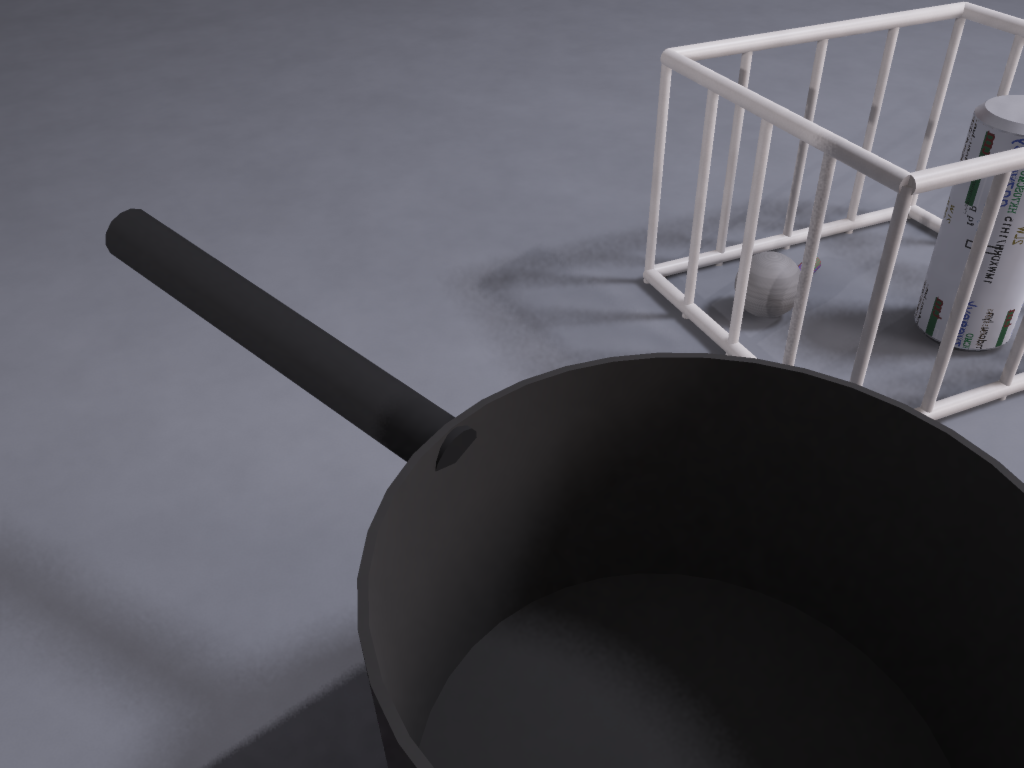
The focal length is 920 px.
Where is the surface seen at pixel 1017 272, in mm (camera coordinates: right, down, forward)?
(272, -60, 494)

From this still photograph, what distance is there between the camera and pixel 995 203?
40.1 centimetres

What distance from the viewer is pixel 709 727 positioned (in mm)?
335

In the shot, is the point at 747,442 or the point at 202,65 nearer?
the point at 747,442

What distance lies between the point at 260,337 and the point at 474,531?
10.4cm

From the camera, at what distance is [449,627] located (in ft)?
1.120

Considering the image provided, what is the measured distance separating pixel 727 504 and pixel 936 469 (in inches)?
3.38

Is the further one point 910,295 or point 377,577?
point 910,295

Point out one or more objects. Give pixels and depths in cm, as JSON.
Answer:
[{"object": "can", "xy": [958, 234], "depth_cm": 49.7}]

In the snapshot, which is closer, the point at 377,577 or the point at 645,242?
the point at 377,577

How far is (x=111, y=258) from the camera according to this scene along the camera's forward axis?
0.634 metres

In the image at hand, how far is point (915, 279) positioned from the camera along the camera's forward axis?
23.45 inches

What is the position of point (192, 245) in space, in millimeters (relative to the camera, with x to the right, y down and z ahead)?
(-123, -53, 355)

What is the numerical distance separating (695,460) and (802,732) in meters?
0.105

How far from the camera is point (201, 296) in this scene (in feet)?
1.114

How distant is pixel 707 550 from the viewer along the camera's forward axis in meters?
0.382

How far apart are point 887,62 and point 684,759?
0.453m

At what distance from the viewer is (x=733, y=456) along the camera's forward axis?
0.352 metres
